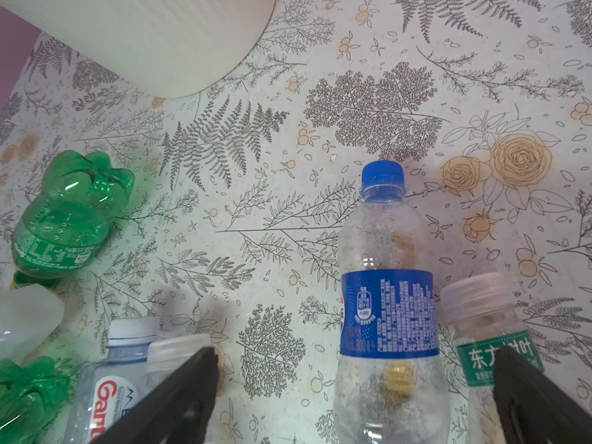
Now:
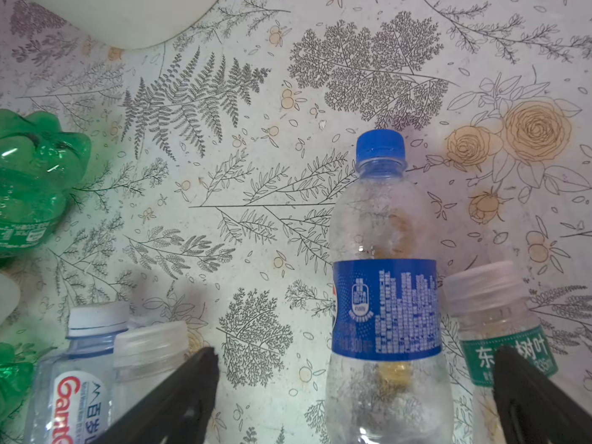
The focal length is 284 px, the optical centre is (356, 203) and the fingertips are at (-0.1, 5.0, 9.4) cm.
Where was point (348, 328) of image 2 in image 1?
[354, 331]
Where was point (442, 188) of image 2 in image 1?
[439, 211]
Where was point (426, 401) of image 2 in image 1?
[424, 396]
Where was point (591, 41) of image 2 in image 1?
[565, 82]
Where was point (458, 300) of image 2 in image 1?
[453, 308]
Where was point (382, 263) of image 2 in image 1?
[383, 273]
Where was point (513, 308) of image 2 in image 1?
[501, 314]
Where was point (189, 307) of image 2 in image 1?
[212, 322]
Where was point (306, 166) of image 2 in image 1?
[318, 194]
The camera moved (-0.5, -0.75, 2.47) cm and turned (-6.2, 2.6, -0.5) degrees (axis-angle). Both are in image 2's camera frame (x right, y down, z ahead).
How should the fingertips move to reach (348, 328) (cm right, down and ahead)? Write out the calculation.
Same point in image 1: (354, 331)
Lens distortion: small
Corrected for the turn = (354, 331) rotated by (6.2, -2.6, 0.5) degrees = (340, 296)
Parallax in y = 296 − 328 = -32 px
Pixels from centre = 296 − 203 = 93 px
Depth = (focal length × move down − pixels from centre × move ahead) / parallax = (284 × (-0.75) − 93 × 2.47) / (-32) = (-213 − 229.71) / (-32) = -442.71 / (-32) = 13.8 cm
Right of the camera ≈ -0.4 cm
Down from the camera ≈ 5.7 cm
Offset = (right, down, depth) − fingertips = (-0.4, 5.7, 13.8) − (-0.1, 5.0, 9.4) = (-0.3, 0.7, 4.4) cm
Would the fingertips close on that exact spot? no
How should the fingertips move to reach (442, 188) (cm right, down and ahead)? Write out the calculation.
Same point in image 1: (439, 211)
Lens distortion: small
Corrected for the turn = (439, 211) rotated by (6.2, -2.6, 0.5) degrees = (425, 181)
Parallax in x = 425 − 442 = -17 px
Pixels from centre = 425 − 356 = 69 px
Depth = (focal length × move right − pixels from centre × move ahead) / parallax = (284 × (-0.5) − 69 × 2.47) / (-17) = (-142 − 170.43) / (-17) = -312.43 / (-17) = 18.4 cm
Right of the camera = (x − centre x) × depth / focal length = (442 − 356) × 18.4 / 284 = 5.6 cm
Down from the camera = (y − centre y) × depth / focal length = (188 − 203) × 18.4 / 284 = -1.0 cm
Offset = (right, down, depth) − fingertips = (5.6, -1.0, 18.4) − (-0.1, 5.0, 9.4) = (5.7, -6.0, 9.0) cm
Would the fingertips close on that exact spot? no
